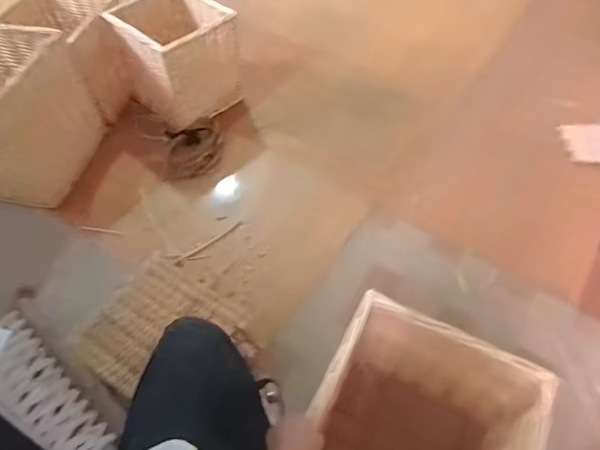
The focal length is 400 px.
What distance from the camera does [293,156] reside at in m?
1.253

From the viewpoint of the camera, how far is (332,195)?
1238mm

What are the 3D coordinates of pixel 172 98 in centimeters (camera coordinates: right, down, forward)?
(-40.5, -40.1, 127.9)

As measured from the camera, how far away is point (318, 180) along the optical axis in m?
1.240

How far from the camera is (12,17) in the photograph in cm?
130.0

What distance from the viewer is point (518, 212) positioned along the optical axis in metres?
1.069

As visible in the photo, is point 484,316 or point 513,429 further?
point 484,316

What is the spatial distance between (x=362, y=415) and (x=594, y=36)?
1.891 m

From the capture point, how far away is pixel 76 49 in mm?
1291

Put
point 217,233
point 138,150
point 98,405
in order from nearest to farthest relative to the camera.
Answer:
point 98,405
point 217,233
point 138,150

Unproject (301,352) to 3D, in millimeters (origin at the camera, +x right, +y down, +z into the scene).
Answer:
(4, 291, 915)

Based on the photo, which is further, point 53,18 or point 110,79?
point 110,79

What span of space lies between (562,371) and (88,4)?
5.702ft

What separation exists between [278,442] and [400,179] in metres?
0.880

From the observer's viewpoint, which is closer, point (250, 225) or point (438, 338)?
point (438, 338)

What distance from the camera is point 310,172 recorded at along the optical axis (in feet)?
4.069

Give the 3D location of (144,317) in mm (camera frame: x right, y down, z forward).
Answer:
(-360, 214, 929)

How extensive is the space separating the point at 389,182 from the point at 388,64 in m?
0.408

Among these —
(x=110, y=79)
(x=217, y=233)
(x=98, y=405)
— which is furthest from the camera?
(x=110, y=79)

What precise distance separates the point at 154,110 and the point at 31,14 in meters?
0.496

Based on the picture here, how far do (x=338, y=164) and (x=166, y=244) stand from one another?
55.8cm

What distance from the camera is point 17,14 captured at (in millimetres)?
1298

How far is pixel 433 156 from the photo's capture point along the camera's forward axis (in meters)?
1.199
